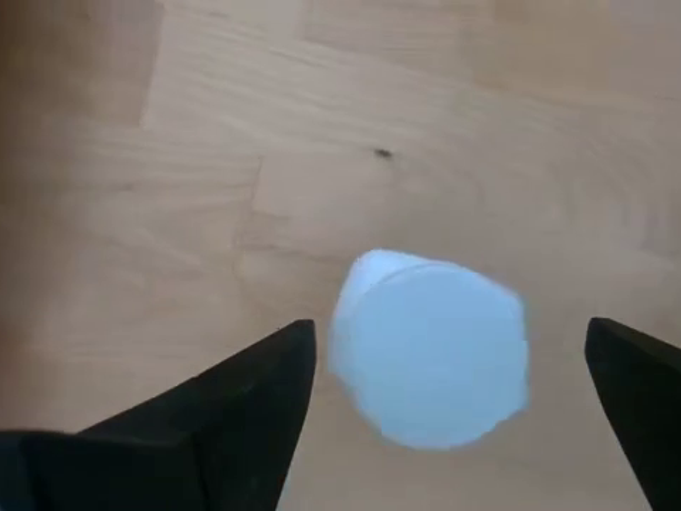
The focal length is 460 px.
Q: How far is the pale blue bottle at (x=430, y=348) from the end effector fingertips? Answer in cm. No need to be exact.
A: 1 cm.
